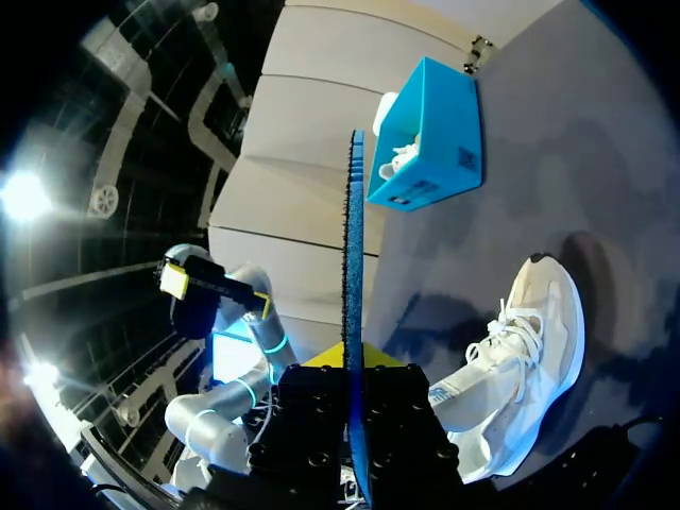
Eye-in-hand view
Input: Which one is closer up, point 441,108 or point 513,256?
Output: Point 513,256
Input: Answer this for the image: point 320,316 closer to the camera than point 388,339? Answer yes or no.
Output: No
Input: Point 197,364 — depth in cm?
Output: 509.1cm
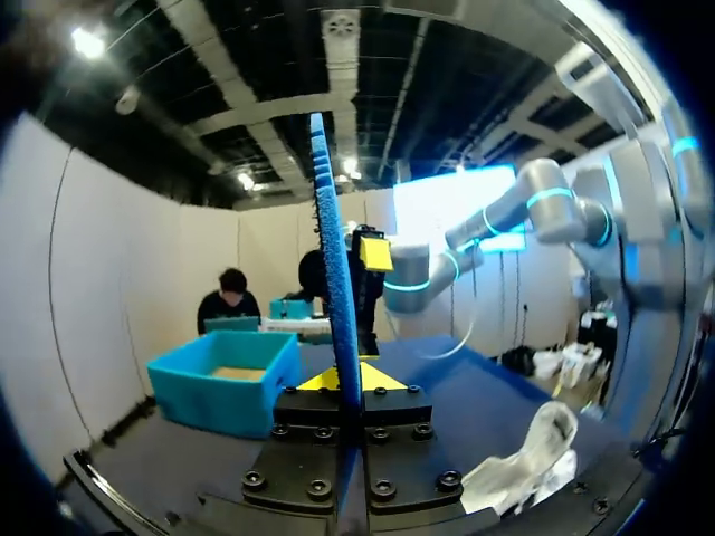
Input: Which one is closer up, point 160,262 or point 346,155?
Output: Point 160,262
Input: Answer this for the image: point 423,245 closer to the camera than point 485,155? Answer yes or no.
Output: Yes
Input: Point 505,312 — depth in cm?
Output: 211.9cm
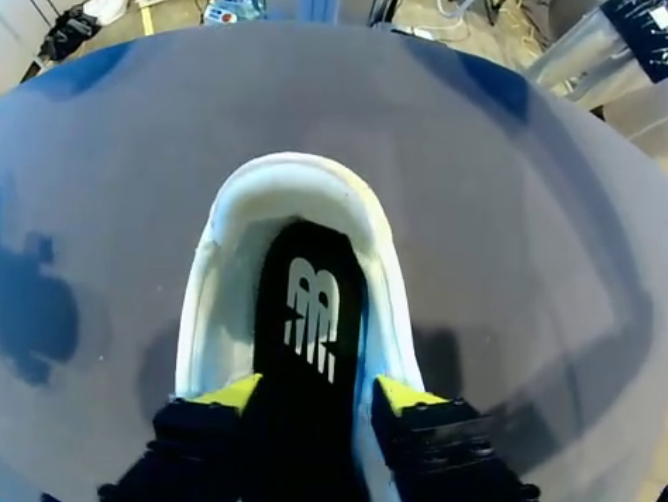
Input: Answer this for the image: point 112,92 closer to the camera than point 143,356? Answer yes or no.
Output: No
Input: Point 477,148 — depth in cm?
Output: 22.1cm
